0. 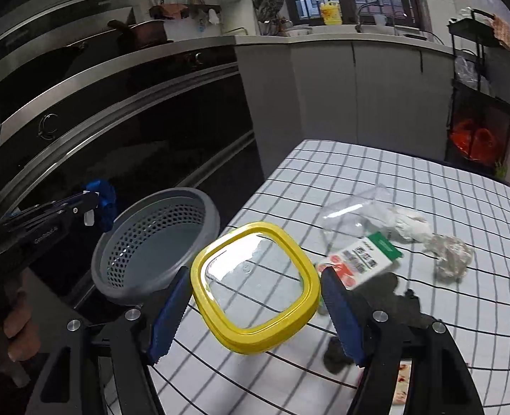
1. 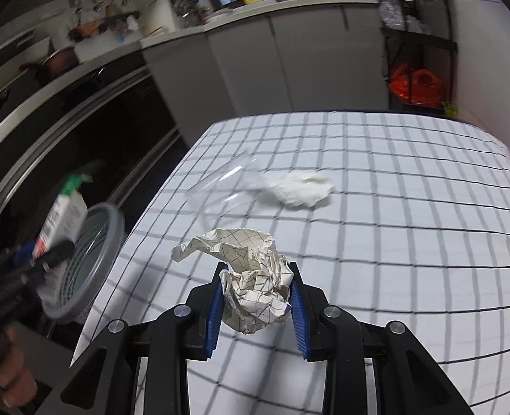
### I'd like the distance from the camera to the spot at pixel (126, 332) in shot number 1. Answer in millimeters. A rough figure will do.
Close to 58 millimetres.

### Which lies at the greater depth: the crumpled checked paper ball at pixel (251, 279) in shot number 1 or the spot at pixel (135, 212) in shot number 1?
The farther one is the spot at pixel (135, 212) in shot number 1.

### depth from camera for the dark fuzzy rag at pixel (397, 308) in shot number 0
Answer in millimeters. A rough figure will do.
It's about 164 millimetres away.

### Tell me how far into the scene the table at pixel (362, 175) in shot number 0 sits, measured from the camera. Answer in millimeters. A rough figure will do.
I'd say 395 millimetres.

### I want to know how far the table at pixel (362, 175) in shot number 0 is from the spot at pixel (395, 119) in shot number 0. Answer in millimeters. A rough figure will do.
I get 852 millimetres.

